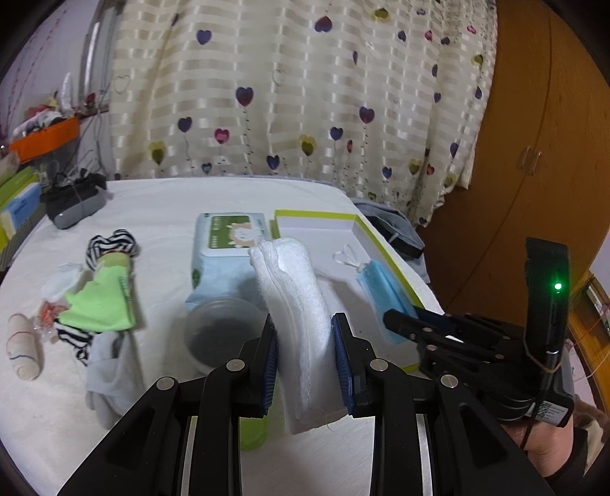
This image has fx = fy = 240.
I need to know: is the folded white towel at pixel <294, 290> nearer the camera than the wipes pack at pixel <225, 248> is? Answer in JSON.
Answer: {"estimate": true}
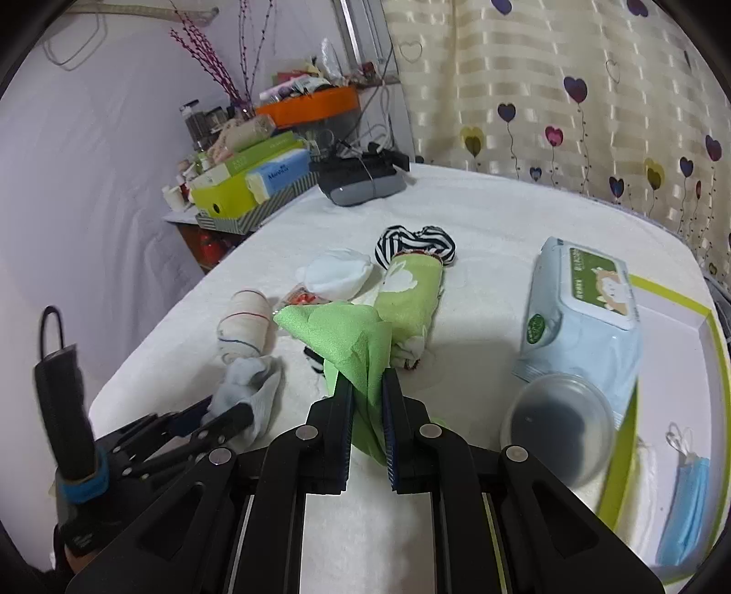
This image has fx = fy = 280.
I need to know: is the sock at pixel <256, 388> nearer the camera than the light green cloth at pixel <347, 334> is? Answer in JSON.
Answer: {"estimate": false}
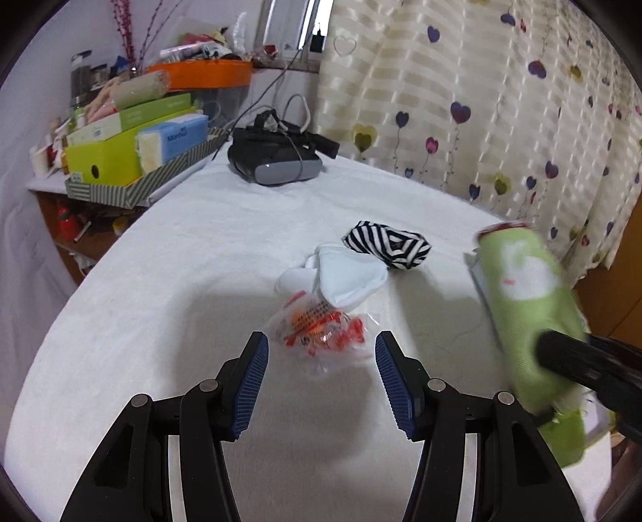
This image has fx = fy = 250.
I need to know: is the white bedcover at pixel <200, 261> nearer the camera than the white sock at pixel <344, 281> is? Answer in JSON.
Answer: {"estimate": false}
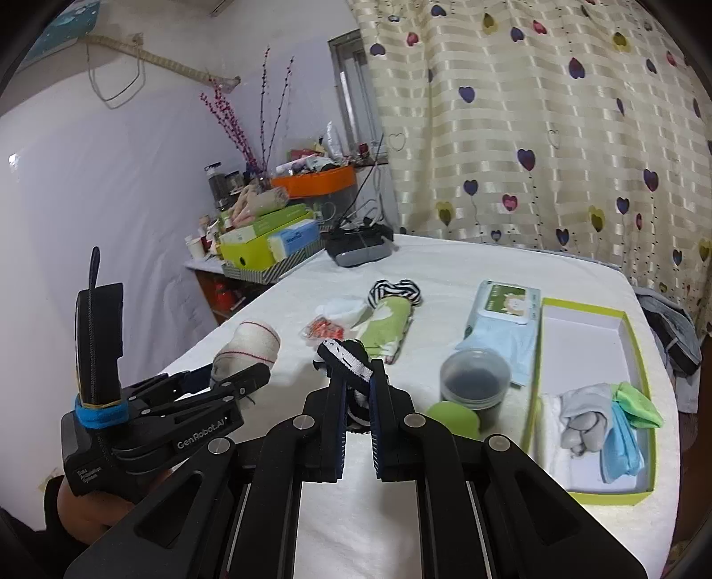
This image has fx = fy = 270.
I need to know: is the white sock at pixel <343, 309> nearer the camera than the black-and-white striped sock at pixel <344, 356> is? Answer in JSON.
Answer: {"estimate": false}
